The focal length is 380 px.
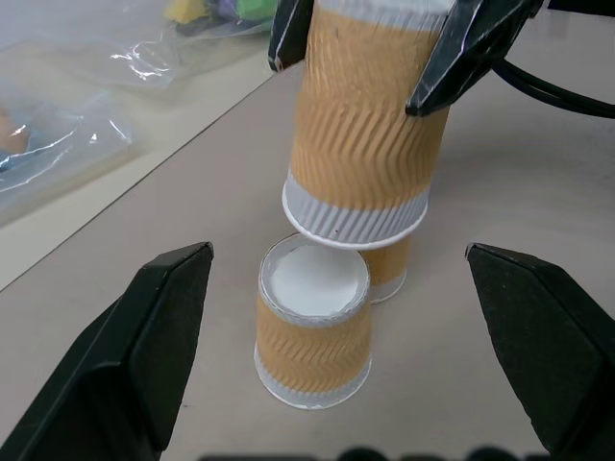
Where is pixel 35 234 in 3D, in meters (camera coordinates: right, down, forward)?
(-0.219, 0.002, 0.301)

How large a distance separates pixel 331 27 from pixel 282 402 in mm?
189

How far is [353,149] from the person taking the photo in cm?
12.9

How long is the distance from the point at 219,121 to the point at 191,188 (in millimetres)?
112

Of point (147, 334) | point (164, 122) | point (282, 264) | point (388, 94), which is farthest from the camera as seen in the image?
point (164, 122)

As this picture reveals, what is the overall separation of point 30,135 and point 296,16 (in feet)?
1.08

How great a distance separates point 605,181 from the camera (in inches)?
13.12

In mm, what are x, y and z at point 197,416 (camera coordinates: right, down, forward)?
(-61, 102, 209)

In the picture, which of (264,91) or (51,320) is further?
(264,91)

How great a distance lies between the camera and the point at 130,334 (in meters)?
0.06

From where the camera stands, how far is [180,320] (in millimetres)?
77

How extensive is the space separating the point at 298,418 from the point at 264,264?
0.09 m

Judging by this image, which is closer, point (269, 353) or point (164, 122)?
point (269, 353)

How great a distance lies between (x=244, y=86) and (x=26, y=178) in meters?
0.26

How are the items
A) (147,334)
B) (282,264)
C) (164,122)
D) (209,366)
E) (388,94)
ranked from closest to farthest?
1. (147,334)
2. (388,94)
3. (282,264)
4. (209,366)
5. (164,122)

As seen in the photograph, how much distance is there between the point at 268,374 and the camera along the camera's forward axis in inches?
8.17

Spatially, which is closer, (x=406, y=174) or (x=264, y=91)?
(x=406, y=174)

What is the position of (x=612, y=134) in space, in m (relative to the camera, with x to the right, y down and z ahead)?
(0.309, -0.099, 0.377)

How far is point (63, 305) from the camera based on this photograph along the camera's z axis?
0.26 metres

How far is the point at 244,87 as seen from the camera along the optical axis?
1.518 ft

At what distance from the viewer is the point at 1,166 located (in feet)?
1.09

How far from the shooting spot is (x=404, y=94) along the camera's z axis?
116 mm

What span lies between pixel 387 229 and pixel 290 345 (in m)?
0.07
